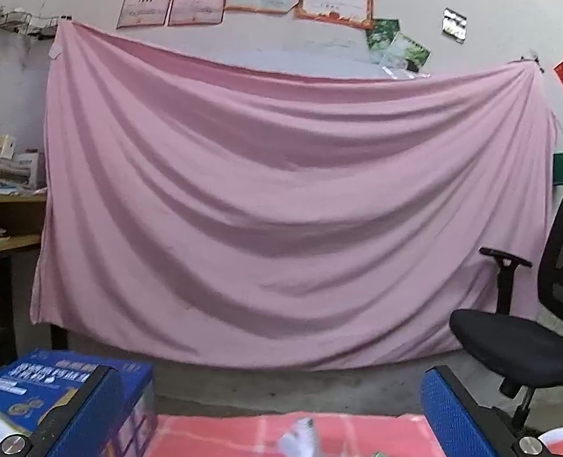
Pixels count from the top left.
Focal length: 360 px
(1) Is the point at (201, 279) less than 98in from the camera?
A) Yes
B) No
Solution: A
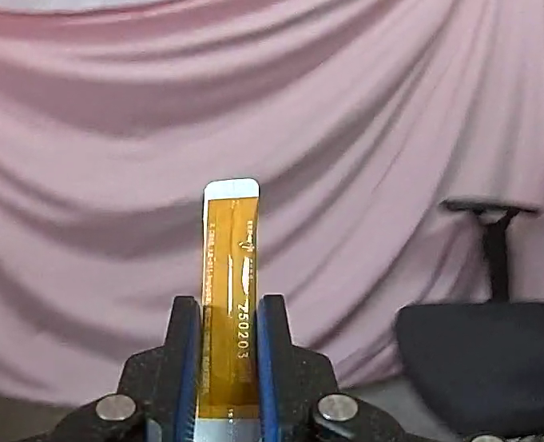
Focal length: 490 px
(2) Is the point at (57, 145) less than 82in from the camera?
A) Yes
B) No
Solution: A
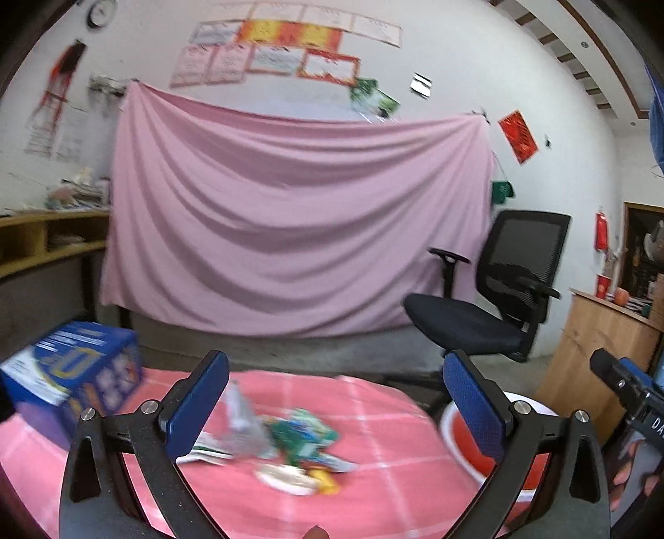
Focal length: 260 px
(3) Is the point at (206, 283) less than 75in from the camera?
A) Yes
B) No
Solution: A
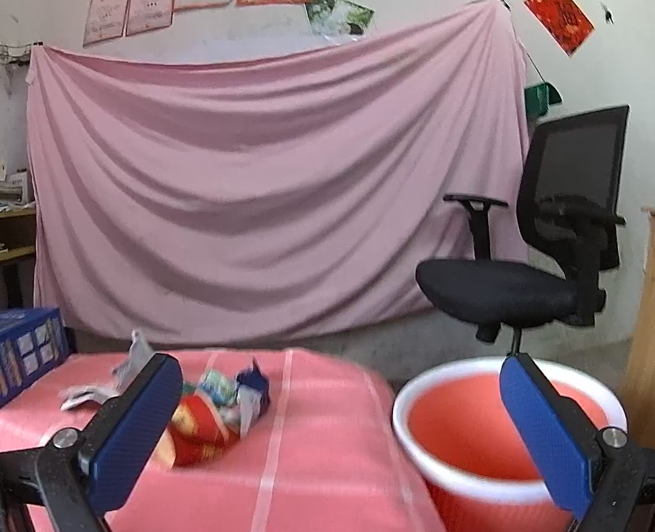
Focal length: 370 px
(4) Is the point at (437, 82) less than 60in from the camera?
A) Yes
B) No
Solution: A
